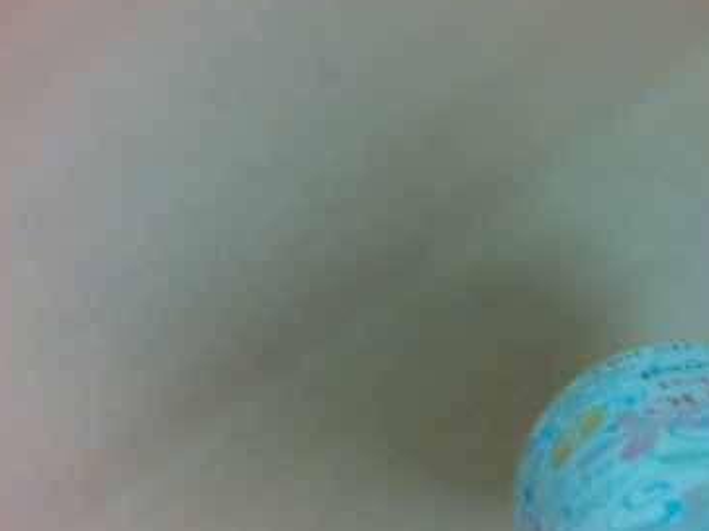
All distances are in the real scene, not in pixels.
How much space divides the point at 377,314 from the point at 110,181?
53 mm

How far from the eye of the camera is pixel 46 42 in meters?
0.211

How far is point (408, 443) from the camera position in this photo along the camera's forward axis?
0.738ft

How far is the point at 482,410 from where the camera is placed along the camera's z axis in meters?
0.225

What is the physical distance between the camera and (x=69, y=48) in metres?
0.211

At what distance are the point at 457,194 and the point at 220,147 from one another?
44mm

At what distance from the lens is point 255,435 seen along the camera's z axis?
0.733 ft

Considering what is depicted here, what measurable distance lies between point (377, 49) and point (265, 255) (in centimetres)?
4.3

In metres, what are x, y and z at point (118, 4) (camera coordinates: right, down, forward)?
(-0.041, -0.046, 0.210)

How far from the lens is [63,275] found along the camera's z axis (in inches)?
8.56

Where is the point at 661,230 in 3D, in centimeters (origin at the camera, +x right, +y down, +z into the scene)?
(5.8, -0.7, 22.1)

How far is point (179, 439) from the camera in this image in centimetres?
22.3

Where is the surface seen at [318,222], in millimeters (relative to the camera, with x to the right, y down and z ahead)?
(-7, -8, 218)

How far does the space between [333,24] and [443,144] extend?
0.029m

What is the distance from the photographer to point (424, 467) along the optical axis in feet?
0.740

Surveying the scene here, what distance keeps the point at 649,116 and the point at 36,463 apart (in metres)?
0.129

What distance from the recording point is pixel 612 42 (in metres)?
0.216
